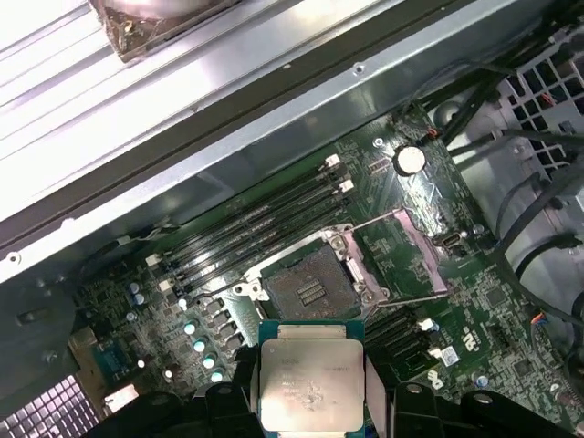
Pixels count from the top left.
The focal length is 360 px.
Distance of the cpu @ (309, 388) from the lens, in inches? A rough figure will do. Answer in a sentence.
I'd say 6 in.
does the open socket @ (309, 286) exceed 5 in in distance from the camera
yes
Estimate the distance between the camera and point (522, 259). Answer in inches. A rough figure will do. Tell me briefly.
Maybe 11 in.
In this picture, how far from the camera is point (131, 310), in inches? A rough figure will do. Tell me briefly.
Somewhere near 11 in.
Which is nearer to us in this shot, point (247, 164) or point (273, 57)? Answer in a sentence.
Point (247, 164) is closer to the camera.
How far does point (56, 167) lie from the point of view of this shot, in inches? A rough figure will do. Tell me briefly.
Depth: 12 in.
